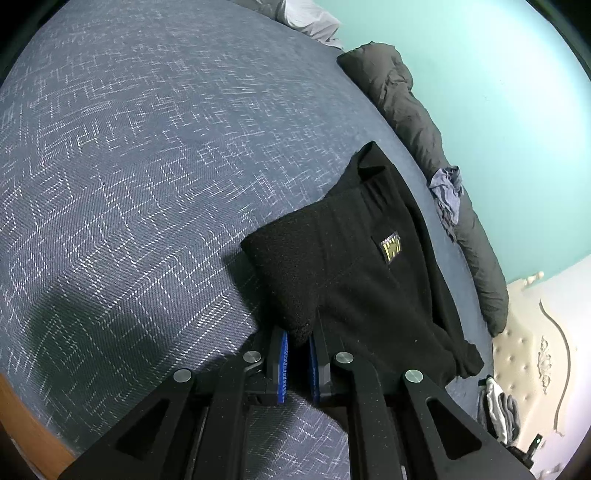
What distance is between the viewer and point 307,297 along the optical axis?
0.119m

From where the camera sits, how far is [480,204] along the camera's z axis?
102.1 centimetres

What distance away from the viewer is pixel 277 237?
0.123 m

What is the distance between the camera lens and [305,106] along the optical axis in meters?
0.265

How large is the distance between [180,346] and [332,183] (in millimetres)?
208

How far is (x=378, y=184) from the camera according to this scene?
0.245 m

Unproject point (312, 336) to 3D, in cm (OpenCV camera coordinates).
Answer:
(0.8, 3.7, 9.3)

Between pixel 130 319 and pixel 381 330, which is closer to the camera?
pixel 130 319

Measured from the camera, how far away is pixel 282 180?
174 mm

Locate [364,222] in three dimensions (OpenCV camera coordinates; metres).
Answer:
(0.065, -0.027, 0.204)

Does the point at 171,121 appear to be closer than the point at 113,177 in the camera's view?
No

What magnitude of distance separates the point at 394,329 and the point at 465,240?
1020mm

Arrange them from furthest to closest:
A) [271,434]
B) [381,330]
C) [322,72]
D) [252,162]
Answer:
[322,72]
[381,330]
[252,162]
[271,434]

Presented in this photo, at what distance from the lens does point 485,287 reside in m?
0.921

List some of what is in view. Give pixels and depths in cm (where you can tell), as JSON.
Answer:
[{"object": "black pants", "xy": [355, 266], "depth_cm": 17.4}, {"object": "green wall", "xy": [499, 92]}, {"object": "blue bed", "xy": [129, 166], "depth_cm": 8.8}, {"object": "grey blanket", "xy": [436, 148], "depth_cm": 73.7}, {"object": "small yellow tag", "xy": [392, 248], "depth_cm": 22.9}]

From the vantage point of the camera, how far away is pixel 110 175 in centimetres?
8.0

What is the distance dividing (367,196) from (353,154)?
0.417 feet

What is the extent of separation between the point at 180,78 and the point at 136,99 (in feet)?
0.169
